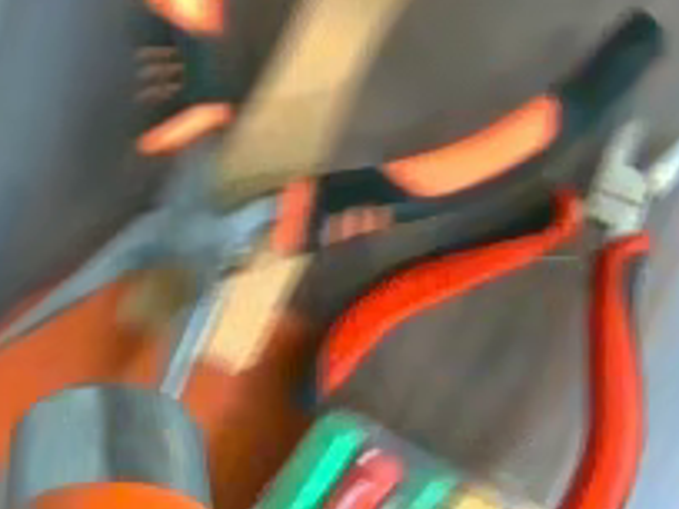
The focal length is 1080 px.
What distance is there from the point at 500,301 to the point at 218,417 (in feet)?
0.254

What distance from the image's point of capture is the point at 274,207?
25.3 cm

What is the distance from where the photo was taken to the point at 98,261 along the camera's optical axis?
10.25 inches

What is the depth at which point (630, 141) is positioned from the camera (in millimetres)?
283

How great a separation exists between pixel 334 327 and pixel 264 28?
0.250 ft

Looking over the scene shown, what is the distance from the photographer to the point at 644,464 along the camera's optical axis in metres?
0.300

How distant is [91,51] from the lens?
0.263 meters

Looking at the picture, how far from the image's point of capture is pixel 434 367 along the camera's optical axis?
0.288 metres

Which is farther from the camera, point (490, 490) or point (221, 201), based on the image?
point (490, 490)

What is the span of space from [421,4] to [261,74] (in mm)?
42

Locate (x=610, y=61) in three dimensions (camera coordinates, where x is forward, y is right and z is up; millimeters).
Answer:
(253, 58, 43)

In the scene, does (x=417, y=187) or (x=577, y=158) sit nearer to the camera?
(x=417, y=187)

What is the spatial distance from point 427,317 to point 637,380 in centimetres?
5.3

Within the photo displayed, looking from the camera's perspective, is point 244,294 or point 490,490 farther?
point 490,490

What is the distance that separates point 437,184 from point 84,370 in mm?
95

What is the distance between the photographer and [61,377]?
0.852ft

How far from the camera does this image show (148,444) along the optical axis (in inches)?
3.47

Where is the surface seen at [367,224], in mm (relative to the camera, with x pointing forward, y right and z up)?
(258, 5, 7)

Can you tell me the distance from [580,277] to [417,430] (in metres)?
0.056

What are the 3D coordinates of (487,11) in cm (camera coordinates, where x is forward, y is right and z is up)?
(27.3, 3.4, 5.9)

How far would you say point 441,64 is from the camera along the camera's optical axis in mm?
274
